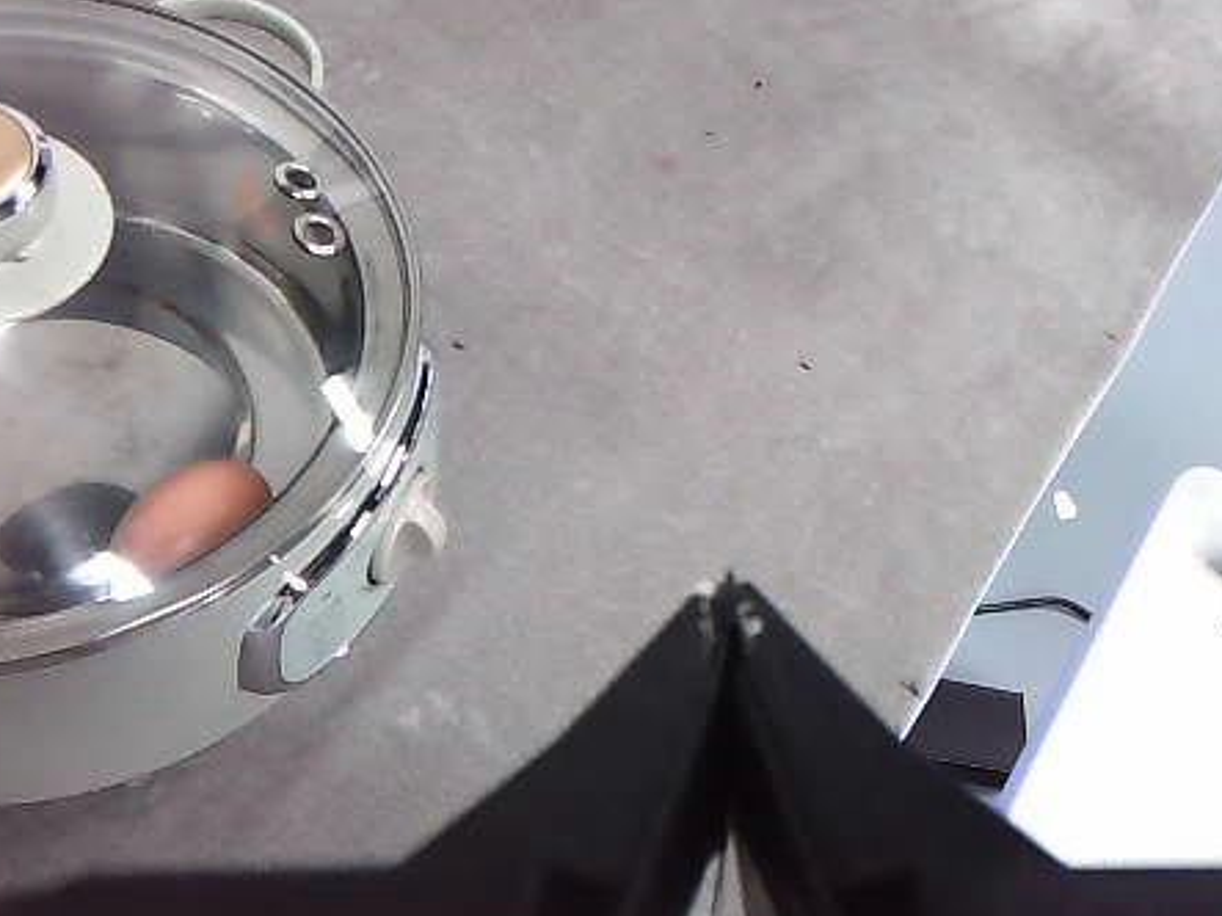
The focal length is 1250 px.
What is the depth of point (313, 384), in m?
0.46
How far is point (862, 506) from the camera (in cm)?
57.8
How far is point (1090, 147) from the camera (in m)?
0.76
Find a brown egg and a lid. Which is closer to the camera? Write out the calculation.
Brown egg: pixel (205, 498), depth ≈ 39.0 cm
Lid: pixel (119, 302), depth ≈ 47.5 cm
Compare the depths: 39.0 < 47.5
Closer to the camera: brown egg
